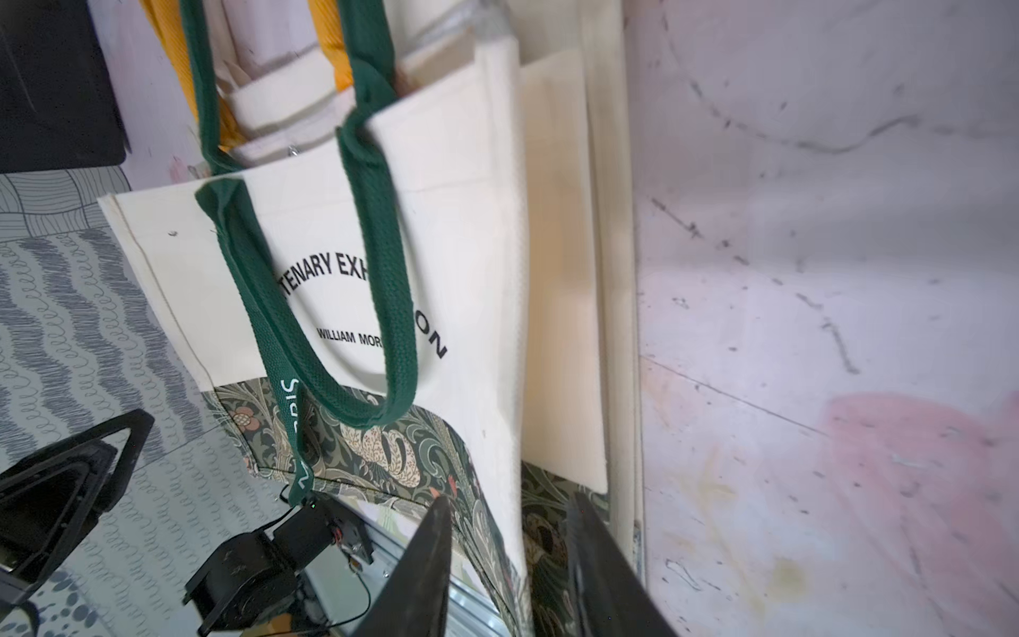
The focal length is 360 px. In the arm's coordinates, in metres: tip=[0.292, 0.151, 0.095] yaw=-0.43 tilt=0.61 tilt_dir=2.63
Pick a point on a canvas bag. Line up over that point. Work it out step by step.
Canvas bag: pixel (447, 136)
Spot straight below the gripper: (615, 367)
Offset right in the picture ≈ -0.044 m
Offset up in the picture ≈ 0.087 m
Picture right, in the arm's axes = (cos(yaw), sin(yaw)) = (cos(-0.43), sin(-0.43)) = (0.909, -0.417)
Picture up, in the arm's axes = (-sin(yaw), cos(yaw)) = (0.417, 0.909)
Move = offset right × picture right + offset up × picture up = -0.044 × (0.909, -0.417) + 0.087 × (0.417, 0.909) = (-0.004, 0.097) m
Goal = tip + move = (0.292, 0.151) + (-0.004, 0.097) = (0.288, 0.248) m
Distance to move = √((-0.004)² + 0.097²) = 0.097 m
Already lined up (within 0.02 m)? 0.097 ≥ 0.02, so no
